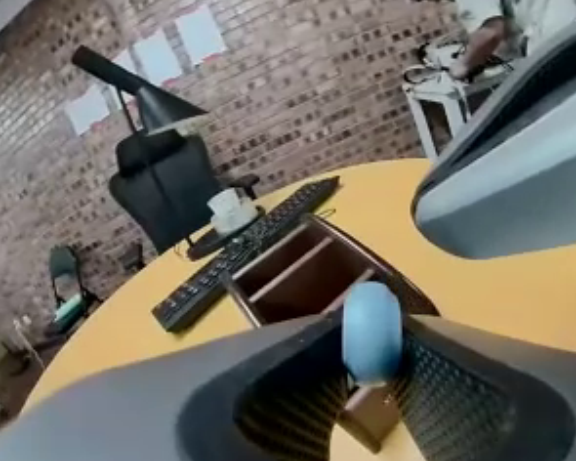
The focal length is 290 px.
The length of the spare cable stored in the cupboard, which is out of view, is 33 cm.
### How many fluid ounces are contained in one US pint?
One US pint contains 16 US fluid ounces.

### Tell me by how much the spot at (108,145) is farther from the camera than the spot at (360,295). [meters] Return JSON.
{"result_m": 1.77}

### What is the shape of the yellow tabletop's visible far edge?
Curved, like an arc

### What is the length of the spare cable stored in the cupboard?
33 cm

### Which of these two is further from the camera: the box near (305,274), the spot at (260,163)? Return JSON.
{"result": "spot at (260,163)"}

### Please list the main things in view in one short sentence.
The view includes a gripper holding a blue object, a yellow table, a compartmented brown box, a keyboard, a white cup, a black lamp, a black chair and a brick wall with papers on it.

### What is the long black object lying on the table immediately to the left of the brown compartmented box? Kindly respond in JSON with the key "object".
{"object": "keyboard"}

